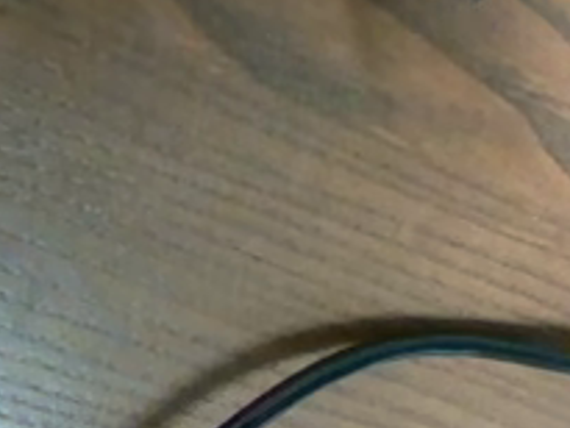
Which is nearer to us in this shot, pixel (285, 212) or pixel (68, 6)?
Pixel (68, 6)

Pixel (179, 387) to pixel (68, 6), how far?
About 65 millimetres

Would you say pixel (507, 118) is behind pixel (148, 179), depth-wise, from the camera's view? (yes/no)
Yes

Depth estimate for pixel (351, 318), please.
About 161 millimetres

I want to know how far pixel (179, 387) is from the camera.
About 150 millimetres

